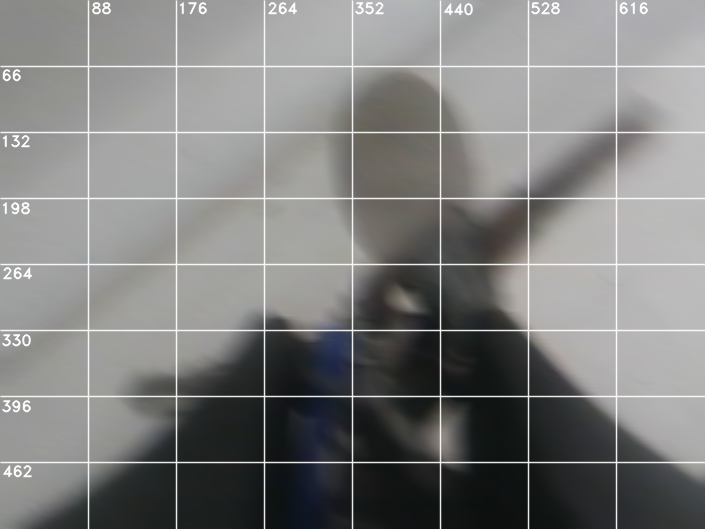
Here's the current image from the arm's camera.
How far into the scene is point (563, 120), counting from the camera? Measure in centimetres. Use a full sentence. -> Point (563, 120) has a depth from the camera of 22.6 centimetres.
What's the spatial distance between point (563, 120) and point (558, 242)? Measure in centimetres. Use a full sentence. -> The distance separating point (563, 120) and point (558, 242) is roughly 3.7 centimetres.
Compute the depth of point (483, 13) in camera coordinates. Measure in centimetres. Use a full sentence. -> The estimated depth of point (483, 13) from the camera is 23.9 centimetres.
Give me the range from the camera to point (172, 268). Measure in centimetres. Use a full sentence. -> Relative to the camera, point (172, 268) sits at a depth of 22.8 centimetres.
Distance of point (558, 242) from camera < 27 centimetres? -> Yes.
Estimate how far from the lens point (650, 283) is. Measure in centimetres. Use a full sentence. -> The depth of point (650, 283) is 21.0 centimetres.
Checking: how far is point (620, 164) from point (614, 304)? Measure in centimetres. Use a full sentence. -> The straight-line distance between point (620, 164) and point (614, 304) is 4.0 centimetres.
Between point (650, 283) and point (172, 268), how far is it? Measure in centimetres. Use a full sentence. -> As the crow flies, point (172, 268) to point (650, 283) is 13.0 centimetres.
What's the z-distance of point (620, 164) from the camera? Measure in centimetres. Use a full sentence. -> The camera is separated from point (620, 164) by 22.1 centimetres.
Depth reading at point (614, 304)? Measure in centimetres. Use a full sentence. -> In camera coordinates, point (614, 304) has a depth of 21.0 centimetres.
